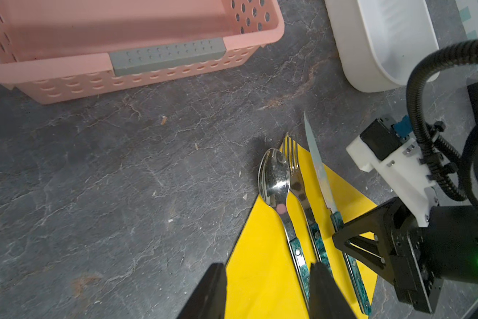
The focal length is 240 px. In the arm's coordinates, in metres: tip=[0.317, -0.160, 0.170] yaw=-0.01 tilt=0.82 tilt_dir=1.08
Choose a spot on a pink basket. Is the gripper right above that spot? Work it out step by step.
Pink basket: at (79, 11)
Spot straight below the gripper: (189, 234)
Error right in the picture ≈ -0.112 m
Error up in the picture ≈ 0.186 m
Picture right, in the arm's axes = (cos(yaw), sin(yaw)) = (cos(-0.01), sin(-0.01)) = (1.000, -0.010)
Picture up, in the arm's axes = (-sin(yaw), cos(yaw)) = (0.010, 1.000)
Move = error right × picture right + error up × picture up = -0.112 × (1.000, -0.010) + 0.186 × (0.010, 1.000) = (-0.110, 0.187) m
New position = tip + move = (0.317, -0.160) + (-0.110, 0.187) = (0.207, 0.027) m
Distance to move = √((-0.110)² + 0.187²) = 0.217 m
Lined up (within 0.02 m)? 0.217 ≥ 0.02, so no
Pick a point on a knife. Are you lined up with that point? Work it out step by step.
Knife: at (335, 217)
Spot straight below the gripper: (189, 234)
Error right in the picture ≈ 0.165 m
Error up in the picture ≈ 0.012 m
Picture right, in the arm's axes = (cos(yaw), sin(yaw)) = (cos(-0.01), sin(-0.01)) = (1.000, -0.010)
Picture up, in the arm's axes = (-sin(yaw), cos(yaw)) = (0.010, 1.000)
Move = error right × picture right + error up × picture up = 0.165 × (1.000, -0.010) + 0.012 × (0.010, 1.000) = (0.165, 0.010) m
New position = tip + move = (0.317, -0.160) + (0.165, 0.010) = (0.482, -0.150) m
Distance to move = √(0.165² + 0.010²) = 0.165 m
Lined up (within 0.02 m)? 0.165 ≥ 0.02, so no
